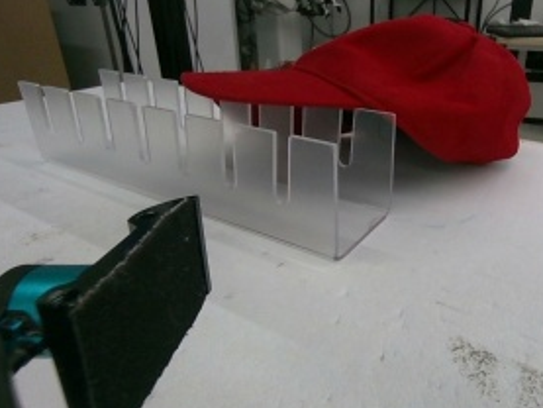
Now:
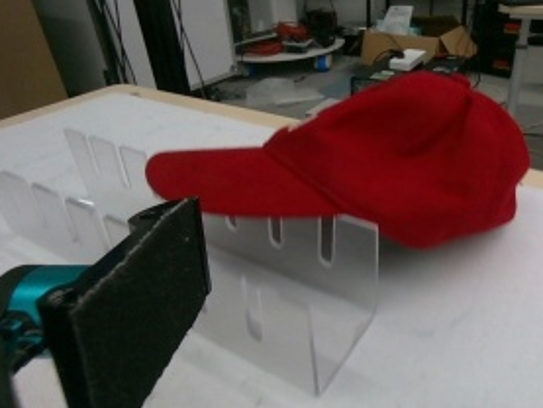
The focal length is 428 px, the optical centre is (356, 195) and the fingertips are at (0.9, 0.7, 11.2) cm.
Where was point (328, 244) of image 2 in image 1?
[345, 152]
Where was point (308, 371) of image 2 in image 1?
[330, 239]
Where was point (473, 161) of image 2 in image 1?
[480, 79]
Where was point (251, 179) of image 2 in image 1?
[279, 81]
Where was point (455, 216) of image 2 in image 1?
[466, 120]
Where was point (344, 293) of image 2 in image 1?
[359, 198]
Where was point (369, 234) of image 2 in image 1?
[387, 122]
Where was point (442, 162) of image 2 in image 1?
[452, 83]
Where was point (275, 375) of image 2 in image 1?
[295, 247]
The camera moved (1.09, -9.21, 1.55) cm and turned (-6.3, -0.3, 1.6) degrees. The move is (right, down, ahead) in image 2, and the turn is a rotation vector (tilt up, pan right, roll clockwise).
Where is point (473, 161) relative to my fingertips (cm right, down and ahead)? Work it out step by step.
In image 1: (480, 79)
Lens distortion: small
With the camera's turn undone = (480, 79) rotated by (6.3, 0.3, -1.6) degrees = (483, 23)
Parallax in y = 23 - 161 = -138 px
Pixels from centre = 23 - 195 = -172 px
Depth = (focal length × move down - pixels from centre × move ahead) / parallax = (428 × (-9.21) - (-172) × 1.55) / (-138) = (-3941.88 - (-266.6)) / (-138) = -3675.28 / (-138) = 26.6 cm
Right of the camera = (x - centre x) × depth / focal length = (473 - 356) × 26.6 / 428 = 7.3 cm
Down from the camera = (y - centre y) × depth / focal length = (161 - 195) × 26.6 / 428 = -2.1 cm
From the fingertips = (right, down, depth) - fingertips = (7.3, -2.1, 26.6) - (0.9, 0.7, 11.2) = (6.4, -2.8, 15.4) cm
Between the fingers? no
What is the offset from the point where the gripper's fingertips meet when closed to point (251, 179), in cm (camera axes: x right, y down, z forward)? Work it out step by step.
In image 1: (279, 81)
Lens distortion: small
With the camera's turn undone = (279, 81) rotated by (6.3, 0.3, -1.6) degrees = (275, 31)
Parallax in y = 31 - 179 = -148 px
Pixels from centre = 31 - 195 = -164 px
Depth = (focal length × move down - pixels from centre × move ahead) / parallax = (428 × (-9.21) - (-164) × 1.55) / (-148) = (-3941.88 - (-254.2)) / (-148) = -3687.68 / (-148) = 24.9 cm
Right of the camera = (x - centre x) × depth / focal length = (251 - 356) × 24.9 / 428 = -6.1 cm
Down from the camera = (y - centre y) × depth / focal length = (179 - 195) × 24.9 / 428 = -0.9 cm
From the fingertips = (right, down, depth) - fingertips = (-6.1, -0.9, 24.9) - (0.9, 0.7, 11.2) = (-7.0, -1.6, 13.7) cm
Between the fingers? no
